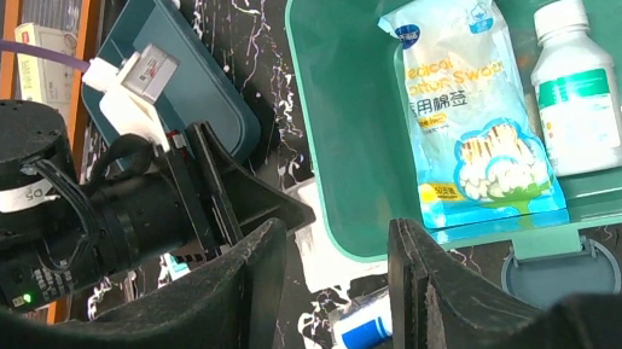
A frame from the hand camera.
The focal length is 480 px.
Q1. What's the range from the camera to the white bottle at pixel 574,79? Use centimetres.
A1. 26.1 centimetres

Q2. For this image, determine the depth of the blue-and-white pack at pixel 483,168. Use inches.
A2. 11.5 inches

